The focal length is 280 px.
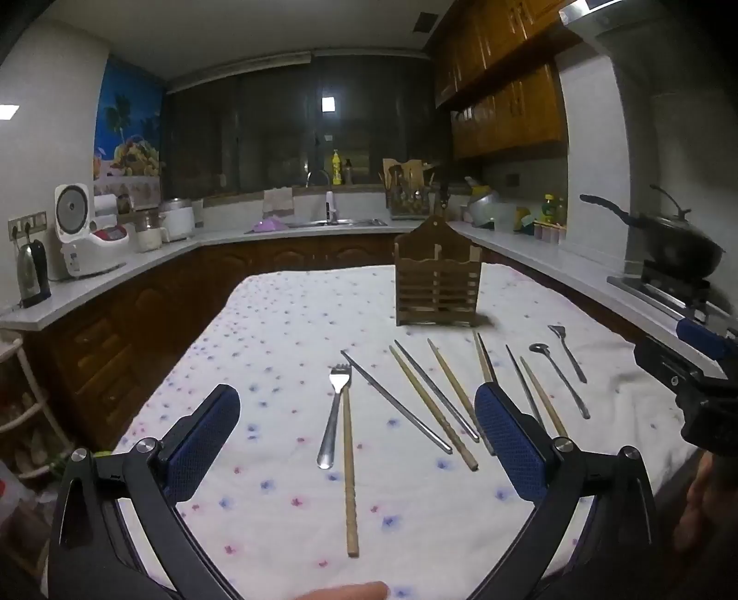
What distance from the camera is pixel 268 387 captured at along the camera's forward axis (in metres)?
0.330

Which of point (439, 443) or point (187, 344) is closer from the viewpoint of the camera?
point (439, 443)

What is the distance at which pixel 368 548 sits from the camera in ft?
0.476

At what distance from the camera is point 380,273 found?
29.69 inches

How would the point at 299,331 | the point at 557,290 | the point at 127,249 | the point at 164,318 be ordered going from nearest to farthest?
the point at 299,331
the point at 557,290
the point at 127,249
the point at 164,318

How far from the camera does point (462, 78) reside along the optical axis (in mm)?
1215

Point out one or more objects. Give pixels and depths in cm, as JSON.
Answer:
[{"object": "long wooden chopstick", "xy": [349, 471], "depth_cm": 21.6}, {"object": "metal fork", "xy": [335, 413], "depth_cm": 28.8}]

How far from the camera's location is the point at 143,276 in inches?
37.37

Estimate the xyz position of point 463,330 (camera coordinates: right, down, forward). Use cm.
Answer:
(18.3, 4.5, 45.6)

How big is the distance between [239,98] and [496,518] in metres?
2.644

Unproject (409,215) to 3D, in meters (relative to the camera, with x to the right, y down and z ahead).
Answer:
(0.359, -0.582, 1.810)

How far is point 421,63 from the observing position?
1.658m

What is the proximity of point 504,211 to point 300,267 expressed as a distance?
44.26 inches

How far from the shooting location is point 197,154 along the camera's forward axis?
186.1cm

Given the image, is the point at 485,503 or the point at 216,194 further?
the point at 216,194

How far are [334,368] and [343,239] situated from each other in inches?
46.44

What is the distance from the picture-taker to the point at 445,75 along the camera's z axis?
56.47 inches

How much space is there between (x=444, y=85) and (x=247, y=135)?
1536 millimetres
